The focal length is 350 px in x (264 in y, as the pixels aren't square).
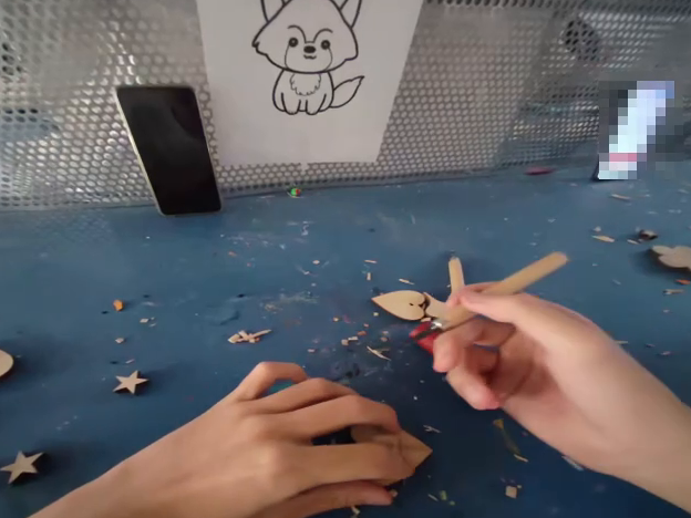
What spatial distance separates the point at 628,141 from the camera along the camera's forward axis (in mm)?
622

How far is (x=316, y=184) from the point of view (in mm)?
530

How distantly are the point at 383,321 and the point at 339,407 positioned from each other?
0.144m

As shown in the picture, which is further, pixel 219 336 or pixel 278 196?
pixel 278 196

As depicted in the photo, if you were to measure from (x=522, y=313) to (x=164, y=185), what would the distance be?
1.302 ft

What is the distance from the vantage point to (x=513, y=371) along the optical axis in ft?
0.681

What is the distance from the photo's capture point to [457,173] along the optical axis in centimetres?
61.0

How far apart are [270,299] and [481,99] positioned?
0.450 m

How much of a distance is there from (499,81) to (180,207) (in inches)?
17.67

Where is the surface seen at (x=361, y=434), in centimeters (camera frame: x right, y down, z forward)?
(1.0, 14.4, 19.9)

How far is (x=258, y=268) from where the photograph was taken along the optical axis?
0.358 metres

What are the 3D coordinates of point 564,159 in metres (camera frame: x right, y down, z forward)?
(0.390, -0.229, 0.727)

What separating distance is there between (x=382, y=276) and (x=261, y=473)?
10.17 inches

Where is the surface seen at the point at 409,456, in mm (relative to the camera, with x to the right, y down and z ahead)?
(38, 153, 188)

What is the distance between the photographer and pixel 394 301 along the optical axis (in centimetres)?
32.9

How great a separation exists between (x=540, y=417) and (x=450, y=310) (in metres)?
0.091

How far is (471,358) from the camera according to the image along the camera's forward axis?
0.202 m

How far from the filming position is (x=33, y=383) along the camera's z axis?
218mm

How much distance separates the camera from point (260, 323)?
292mm
